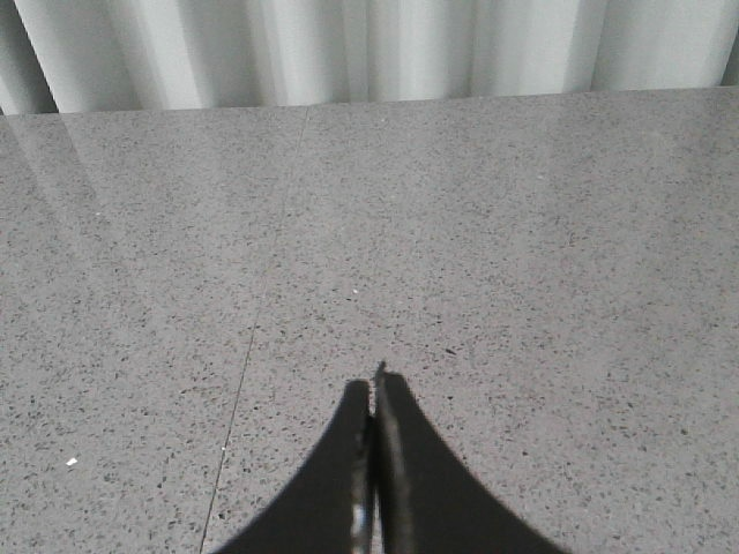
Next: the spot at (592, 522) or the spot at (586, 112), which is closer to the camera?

the spot at (592, 522)

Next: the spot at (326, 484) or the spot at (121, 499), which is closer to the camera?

the spot at (326, 484)

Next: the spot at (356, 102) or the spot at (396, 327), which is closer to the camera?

the spot at (396, 327)

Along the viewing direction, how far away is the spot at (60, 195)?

0.498 m

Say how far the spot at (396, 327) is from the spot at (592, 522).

0.150 m

